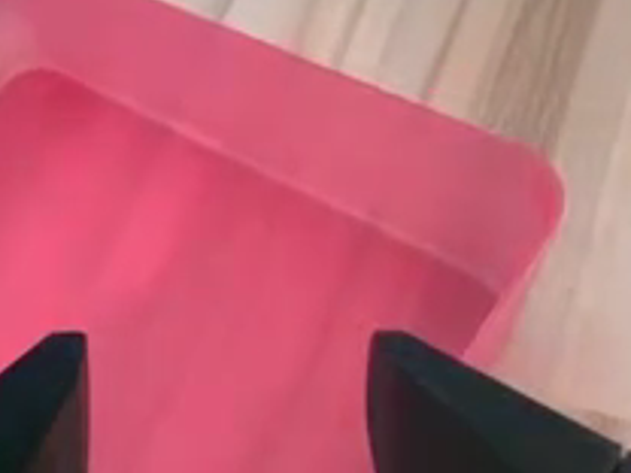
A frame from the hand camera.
distance from camera to point (28, 1) = 38.3 centimetres
point (10, 107) camera depth = 40.8 centimetres
measured distance point (541, 247) to point (326, 444) = 9.3 centimetres
